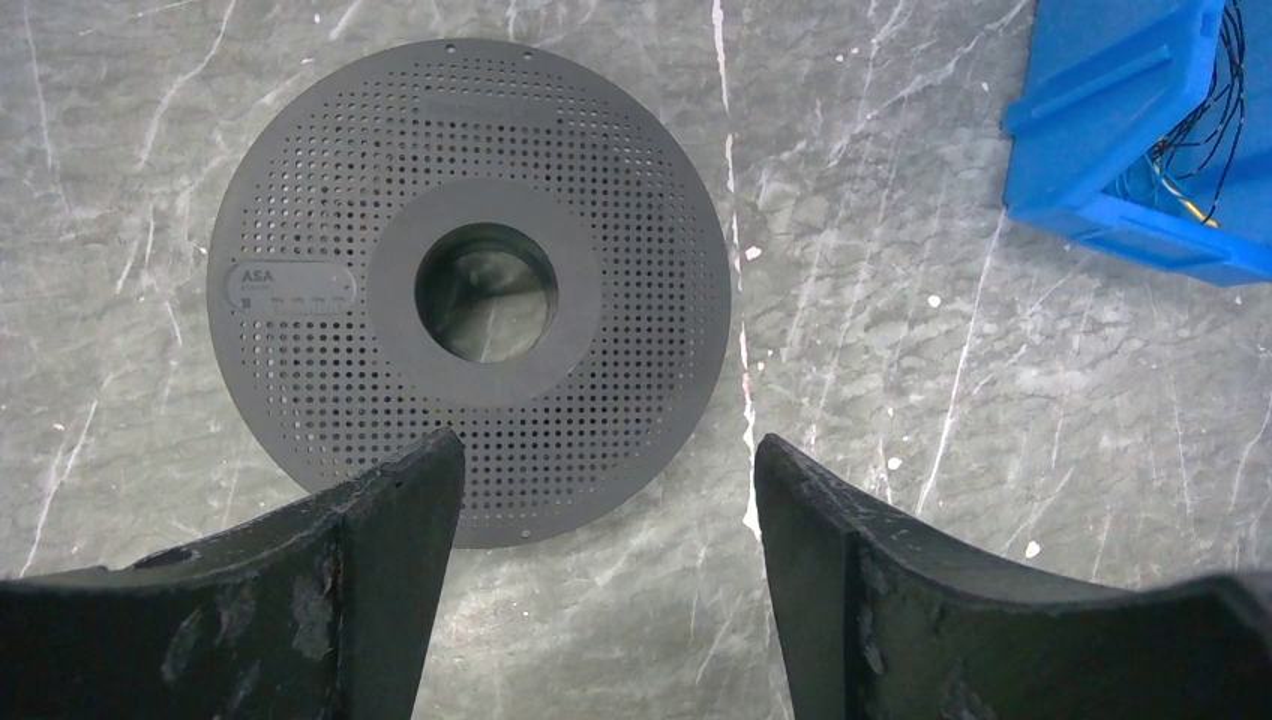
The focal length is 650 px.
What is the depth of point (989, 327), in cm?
37.5
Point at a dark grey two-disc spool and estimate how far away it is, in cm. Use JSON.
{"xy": [461, 149], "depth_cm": 25.0}
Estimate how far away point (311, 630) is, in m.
0.08
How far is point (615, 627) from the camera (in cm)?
33.0
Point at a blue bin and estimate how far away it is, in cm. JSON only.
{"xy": [1124, 53], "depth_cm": 30.1}
